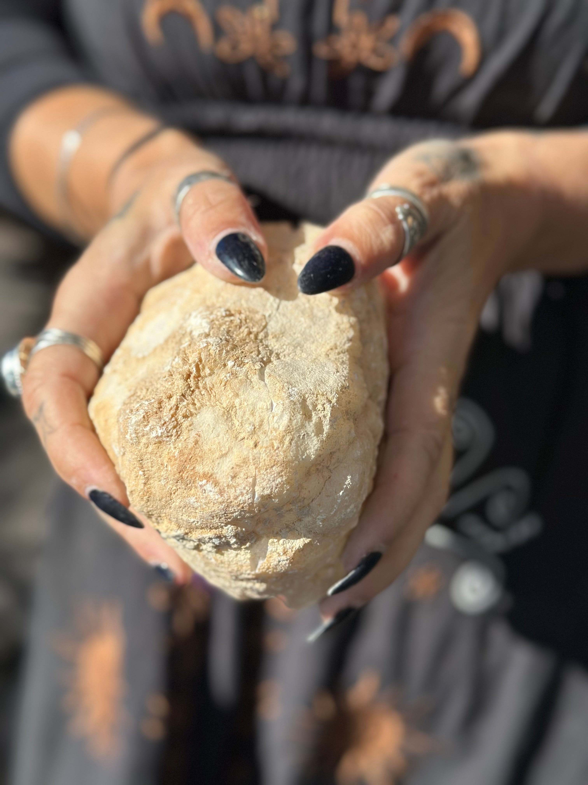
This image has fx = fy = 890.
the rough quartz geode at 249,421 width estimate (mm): 84
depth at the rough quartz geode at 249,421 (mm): 256
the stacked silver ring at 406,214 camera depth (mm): 273
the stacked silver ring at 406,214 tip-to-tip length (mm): 21
